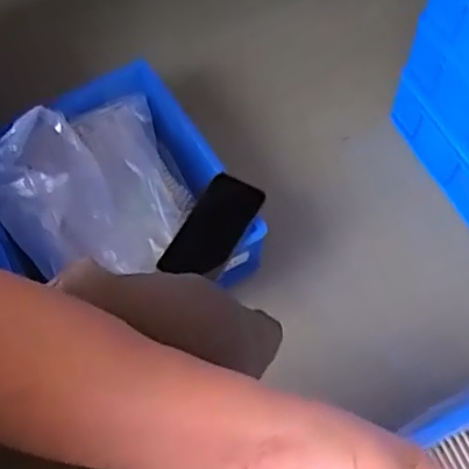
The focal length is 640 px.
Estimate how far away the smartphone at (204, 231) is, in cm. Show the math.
Edges: (238, 179), (177, 275)
Actual size across the view ≈ 14.4 cm
Apparent size = sqrt((238 - 177)^2 + (275 - 179)^2) = 114 px
Depth = focal length * actual size / apparent size = 640 * 14.4 / 114 = 80.8 cm
